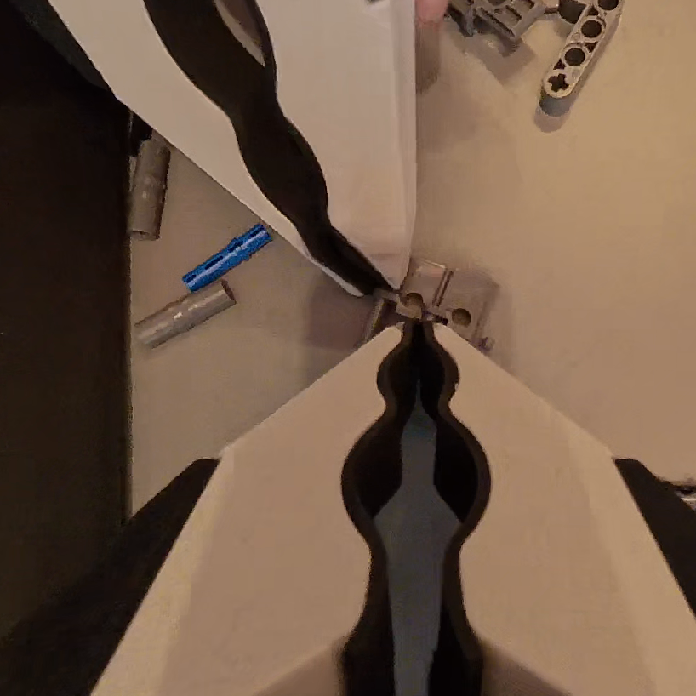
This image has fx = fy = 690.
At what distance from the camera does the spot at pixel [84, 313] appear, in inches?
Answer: Maybe 6.6 in.
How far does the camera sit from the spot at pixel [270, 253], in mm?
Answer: 176 mm from the camera.
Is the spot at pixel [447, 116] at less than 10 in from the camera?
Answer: yes
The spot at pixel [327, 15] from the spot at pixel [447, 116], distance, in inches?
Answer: Roughly 2.7 in in a straight line.
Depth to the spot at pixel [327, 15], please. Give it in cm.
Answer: Its depth is about 11.2 cm.
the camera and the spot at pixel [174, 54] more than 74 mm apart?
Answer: yes
